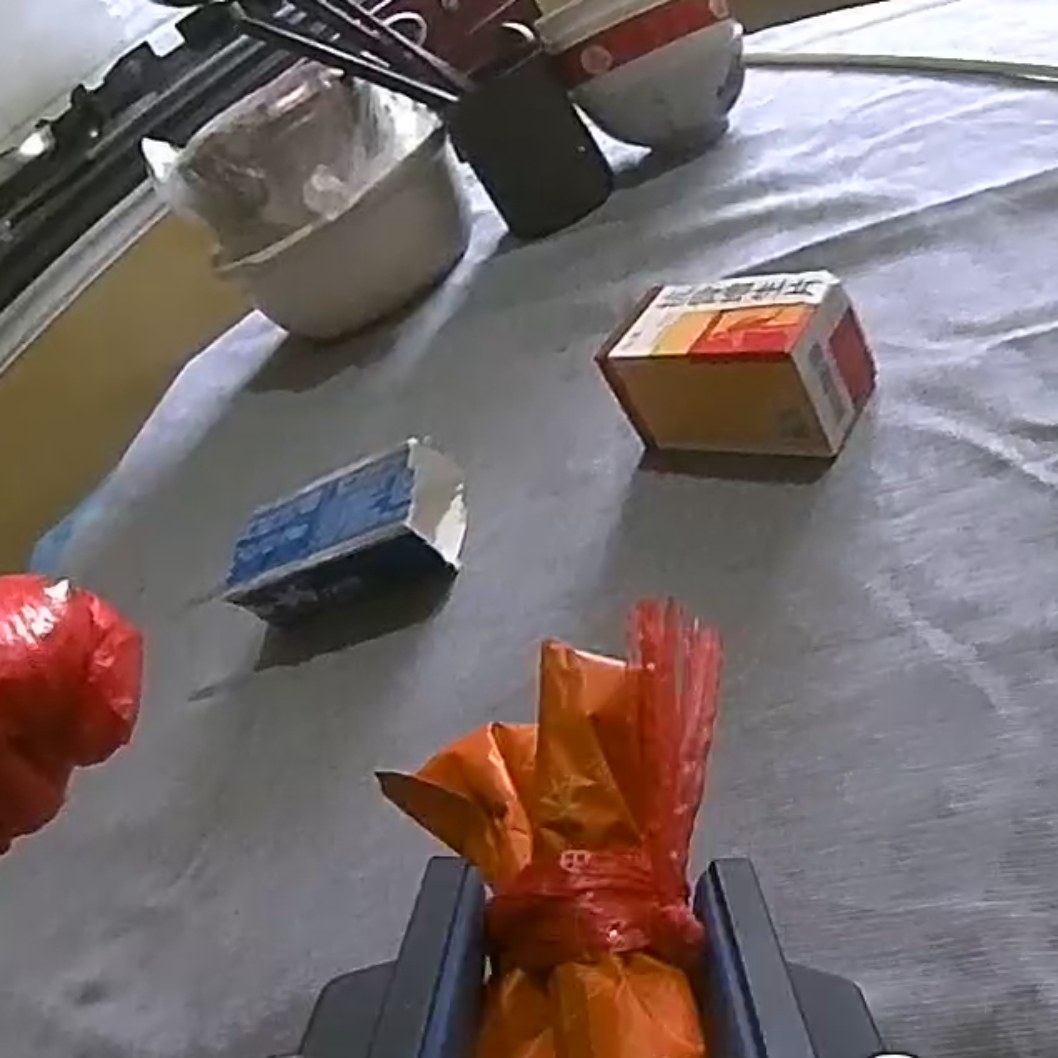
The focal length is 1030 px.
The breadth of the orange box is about 0.063 meters.
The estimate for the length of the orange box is 0.097 meters.
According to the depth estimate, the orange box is 0.327 meters from the camera.
